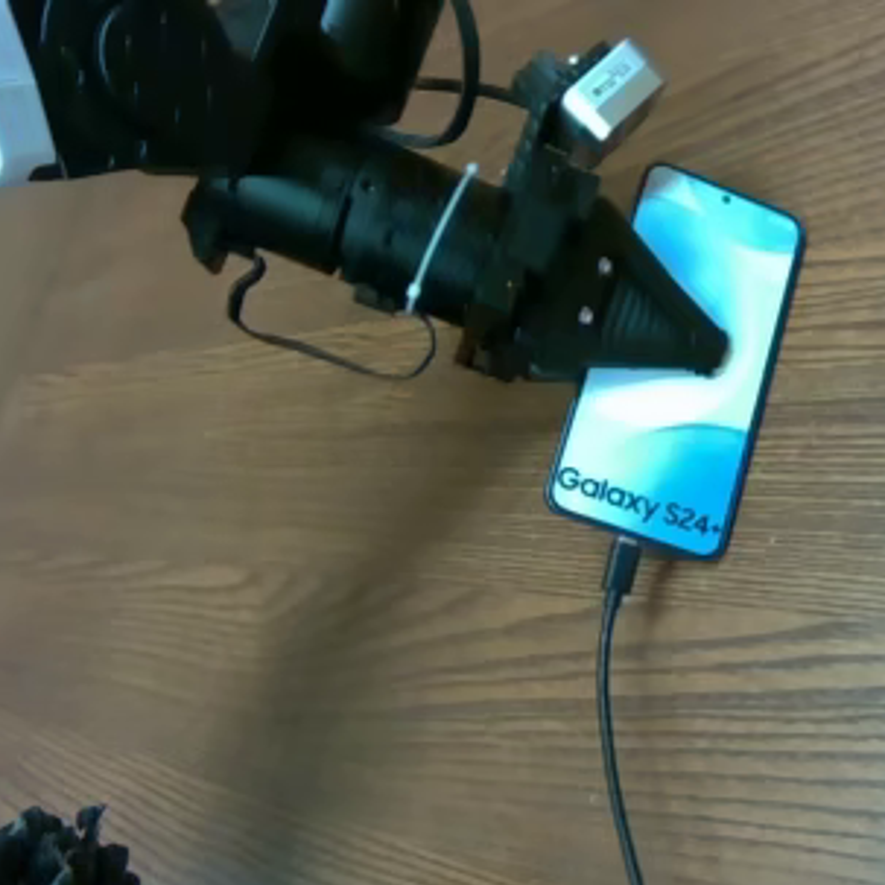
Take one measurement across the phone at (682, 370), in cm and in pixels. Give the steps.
Actual span ≈ 15.4 cm
Endpoints: (630, 536), (738, 193)
Span in the image = √((738 − 630)² + (536 − 193)²) = 360 px
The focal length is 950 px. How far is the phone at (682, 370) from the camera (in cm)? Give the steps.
Depth = focal length × actual span / span in the image = 950 × 15.4 / 360 = 40.6 cm
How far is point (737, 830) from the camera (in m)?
0.34
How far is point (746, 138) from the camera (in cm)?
45.4
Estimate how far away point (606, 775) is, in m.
0.38
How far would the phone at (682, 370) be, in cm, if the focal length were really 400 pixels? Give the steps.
Depth = focal length × actual span / span in the image = 400 × 15.4 / 360 = 17.1 cm
